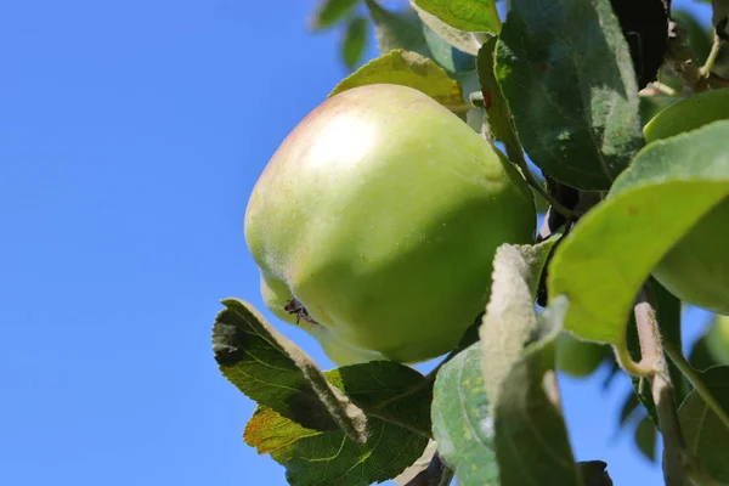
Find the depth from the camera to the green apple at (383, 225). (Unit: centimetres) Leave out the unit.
31.5
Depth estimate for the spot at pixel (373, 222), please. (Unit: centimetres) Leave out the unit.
31.6
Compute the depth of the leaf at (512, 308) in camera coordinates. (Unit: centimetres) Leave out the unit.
26.4
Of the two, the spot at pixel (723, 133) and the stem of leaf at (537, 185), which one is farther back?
stem of leaf at (537, 185)
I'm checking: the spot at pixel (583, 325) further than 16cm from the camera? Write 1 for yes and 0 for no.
1
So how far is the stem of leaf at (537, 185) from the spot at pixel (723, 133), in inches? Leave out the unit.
3.8
